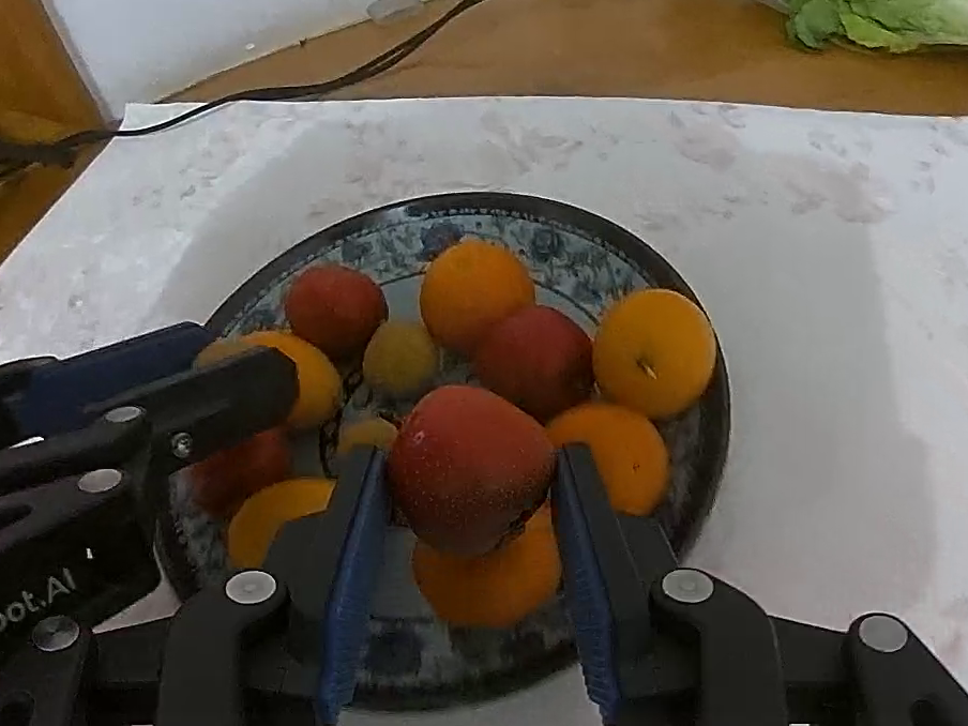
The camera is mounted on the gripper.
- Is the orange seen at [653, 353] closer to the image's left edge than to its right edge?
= no
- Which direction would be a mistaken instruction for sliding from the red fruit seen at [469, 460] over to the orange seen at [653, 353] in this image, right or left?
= left
